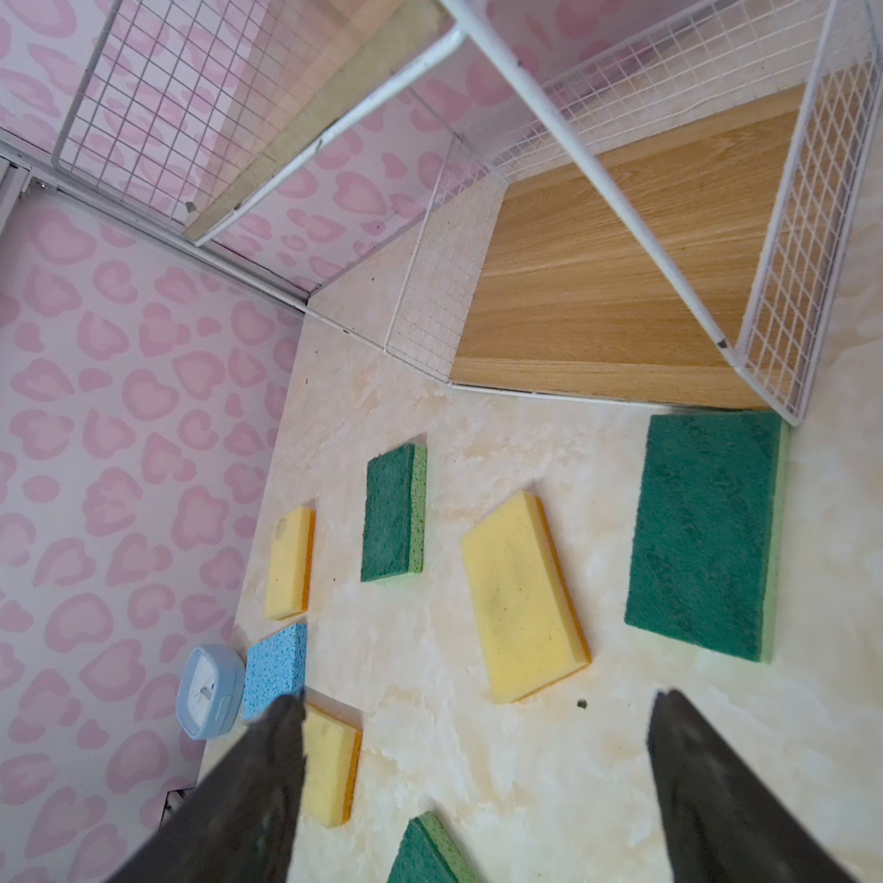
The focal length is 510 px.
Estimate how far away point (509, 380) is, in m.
0.417
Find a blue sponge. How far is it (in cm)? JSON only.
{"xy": [278, 658], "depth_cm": 56.7}
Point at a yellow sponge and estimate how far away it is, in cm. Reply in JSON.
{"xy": [531, 635], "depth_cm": 32.4}
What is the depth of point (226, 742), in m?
0.628
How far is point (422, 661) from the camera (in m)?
0.420
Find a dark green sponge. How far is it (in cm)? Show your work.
Position in the image: (395, 472)
Endpoints: (391, 576), (397, 448)
Size in the image = sqrt((397 - 391)^2 + (576 - 448)^2) = 128 px
Actual size: about 11.2 cm
Distance = focal length * actual size / size in the image = 510 * 11.2 / 128 = 44.6 cm
